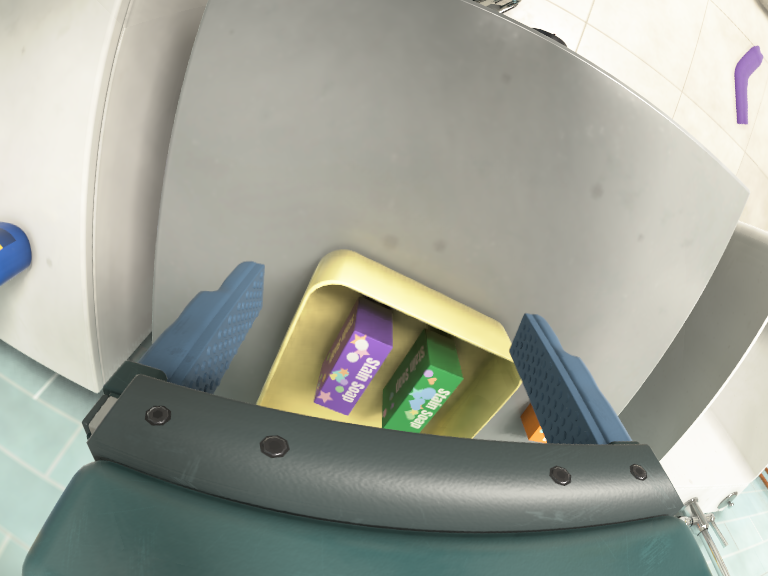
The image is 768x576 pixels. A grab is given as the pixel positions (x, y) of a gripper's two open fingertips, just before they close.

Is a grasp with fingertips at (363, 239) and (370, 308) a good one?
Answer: Yes

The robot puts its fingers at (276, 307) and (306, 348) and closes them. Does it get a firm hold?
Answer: No

